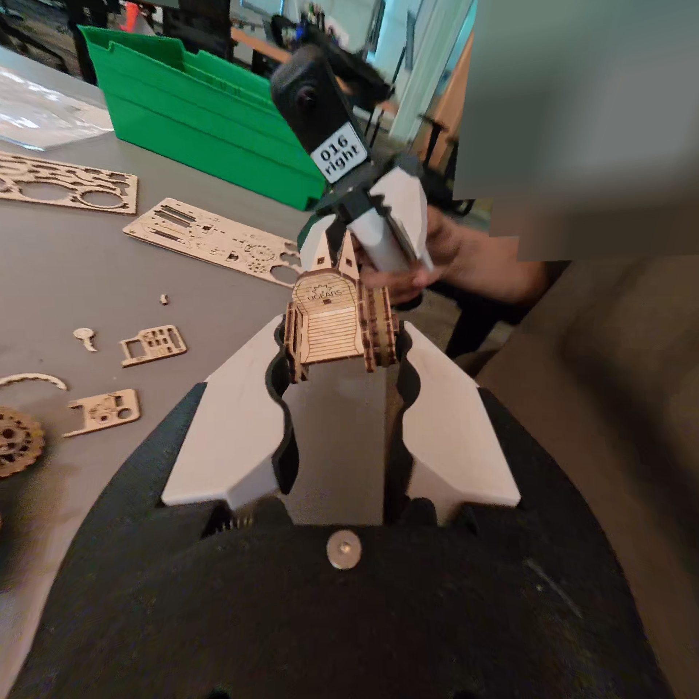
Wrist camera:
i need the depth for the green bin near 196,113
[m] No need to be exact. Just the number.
0.36
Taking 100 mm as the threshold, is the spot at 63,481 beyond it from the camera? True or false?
true
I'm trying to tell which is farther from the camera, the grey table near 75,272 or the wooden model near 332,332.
grey table
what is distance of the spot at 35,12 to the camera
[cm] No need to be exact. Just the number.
314
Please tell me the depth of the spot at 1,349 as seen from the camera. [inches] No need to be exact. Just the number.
7
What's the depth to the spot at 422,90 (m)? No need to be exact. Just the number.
4.43
